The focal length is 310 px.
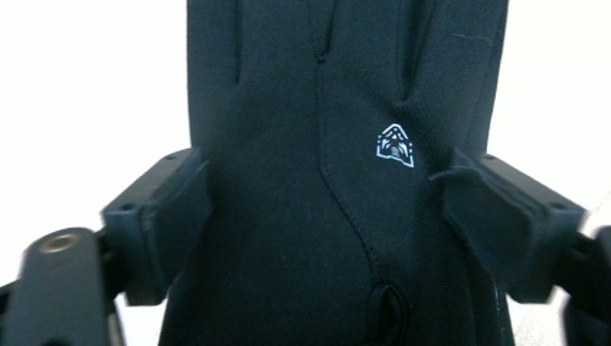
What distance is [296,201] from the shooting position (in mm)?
110

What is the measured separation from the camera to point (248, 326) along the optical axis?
0.337 feet

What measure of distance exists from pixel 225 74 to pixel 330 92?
3.9 centimetres

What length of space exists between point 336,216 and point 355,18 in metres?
0.073

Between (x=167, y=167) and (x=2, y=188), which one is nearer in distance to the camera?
(x=167, y=167)

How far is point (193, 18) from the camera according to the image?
117mm

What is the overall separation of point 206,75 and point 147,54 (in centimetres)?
4.1

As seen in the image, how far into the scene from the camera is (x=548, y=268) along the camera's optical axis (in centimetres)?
6.9

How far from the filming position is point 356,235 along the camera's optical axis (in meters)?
0.107

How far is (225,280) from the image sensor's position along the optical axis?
0.106m

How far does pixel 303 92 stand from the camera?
11.5cm

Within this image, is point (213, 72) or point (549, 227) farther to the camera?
point (213, 72)

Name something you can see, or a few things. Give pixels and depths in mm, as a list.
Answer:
- glove (303,108): 115 mm

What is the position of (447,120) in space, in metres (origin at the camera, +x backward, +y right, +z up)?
(-0.112, 0.051, 0.019)

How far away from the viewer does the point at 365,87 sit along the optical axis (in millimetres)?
116

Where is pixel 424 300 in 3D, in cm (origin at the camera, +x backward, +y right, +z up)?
(-10.5, 4.0, -4.3)

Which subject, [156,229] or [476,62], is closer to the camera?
[156,229]

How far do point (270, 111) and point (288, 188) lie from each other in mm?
29
